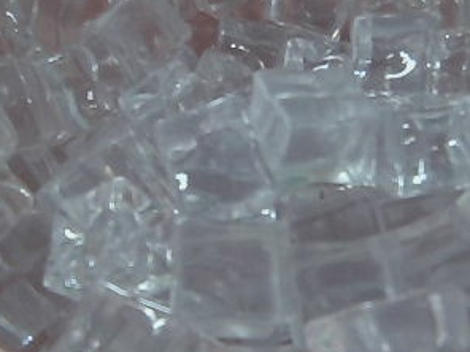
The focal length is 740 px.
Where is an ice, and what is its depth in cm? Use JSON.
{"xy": [234, 292], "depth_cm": 14.3}
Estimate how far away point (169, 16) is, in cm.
21.0
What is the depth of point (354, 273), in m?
0.150
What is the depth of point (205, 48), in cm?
23.1
